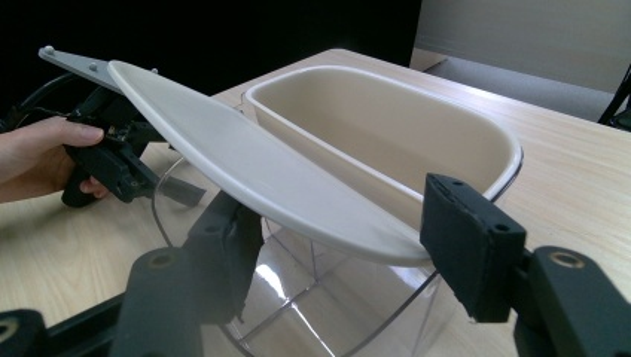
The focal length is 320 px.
Give me the range from the camera to the point at (558, 130). No need to be exact. Answer in a sentence. Answer: From the lens, the point at (558, 130) is about 39 centimeters away.
How far from the camera would you say the point at (261, 286) is? No need to be exact. Answer in a sentence. Answer: The picture puts the point at (261, 286) at a depth of 26 centimeters.
Please tell me whether the point at (76, 249) or the point at (340, 156) is farther from the camera. Answer in a sentence. Answer: Given the point at (76, 249) and the point at (340, 156), the farther one from the lens is the point at (76, 249).
How far is the point at (76, 249) located from the point at (485, 183)? No need to be exact. Answer in a sentence. Answer: The actual distance between the point at (76, 249) and the point at (485, 183) is close to 35 centimeters.
Compute the depth of the point at (485, 183) in camera coordinates. No need to be exact. Answer in a sentence. Answer: The point at (485, 183) sits 17 centimeters from the camera.
Looking at this photo, what's the depth of the point at (584, 100)? No need to be exact. Answer in a sentence. Answer: The camera sees the point at (584, 100) at a depth of 137 centimeters.
Estimate the distance from the camera to the point at (551, 20). No need to be exact. Answer in a sentence. Answer: The camera's distance to the point at (551, 20) comes out to 139 centimeters.
